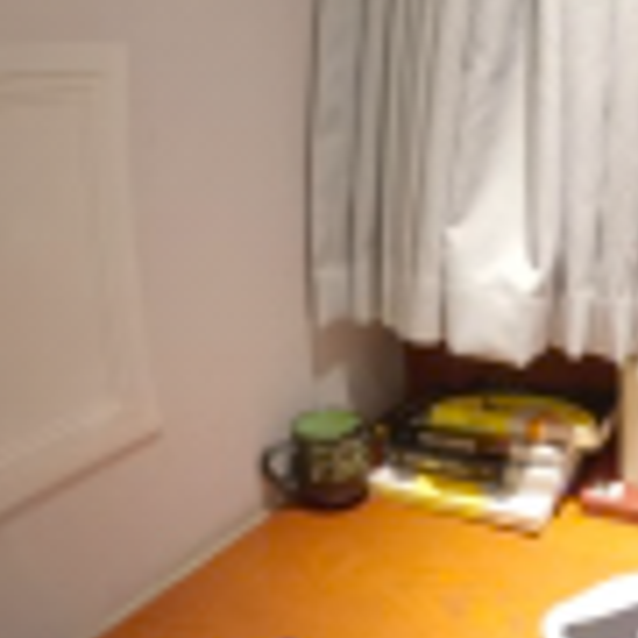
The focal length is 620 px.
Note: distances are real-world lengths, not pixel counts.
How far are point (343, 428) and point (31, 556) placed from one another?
355 millimetres

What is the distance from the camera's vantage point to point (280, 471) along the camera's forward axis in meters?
0.68

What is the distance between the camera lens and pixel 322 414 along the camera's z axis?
701mm

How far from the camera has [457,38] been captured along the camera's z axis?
612mm

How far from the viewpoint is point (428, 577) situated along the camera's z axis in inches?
20.78

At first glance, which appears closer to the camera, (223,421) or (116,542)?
(116,542)

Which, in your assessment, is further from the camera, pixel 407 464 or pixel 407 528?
pixel 407 464

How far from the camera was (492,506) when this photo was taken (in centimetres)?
60.2

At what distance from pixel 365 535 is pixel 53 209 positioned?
1.427 feet

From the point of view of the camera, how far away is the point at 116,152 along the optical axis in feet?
1.61

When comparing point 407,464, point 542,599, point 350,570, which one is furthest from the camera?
point 407,464

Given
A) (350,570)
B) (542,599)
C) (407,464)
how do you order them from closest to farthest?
(542,599) → (350,570) → (407,464)

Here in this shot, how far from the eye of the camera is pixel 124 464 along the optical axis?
522 mm

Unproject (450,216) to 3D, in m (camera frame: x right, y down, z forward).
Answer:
(0.137, -0.113, 0.654)

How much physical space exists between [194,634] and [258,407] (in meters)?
0.25

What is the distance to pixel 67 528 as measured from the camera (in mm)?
474

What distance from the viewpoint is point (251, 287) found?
2.101ft

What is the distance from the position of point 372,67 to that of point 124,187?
0.35 meters

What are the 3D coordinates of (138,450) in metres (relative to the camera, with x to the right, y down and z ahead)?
(-0.166, 0.112, 0.537)

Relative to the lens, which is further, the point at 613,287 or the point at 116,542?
the point at 613,287

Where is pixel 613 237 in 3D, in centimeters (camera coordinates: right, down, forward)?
(29.7, -9.2, 58.7)

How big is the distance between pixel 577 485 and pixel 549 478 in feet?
0.15

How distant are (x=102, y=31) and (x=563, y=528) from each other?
2.099 ft
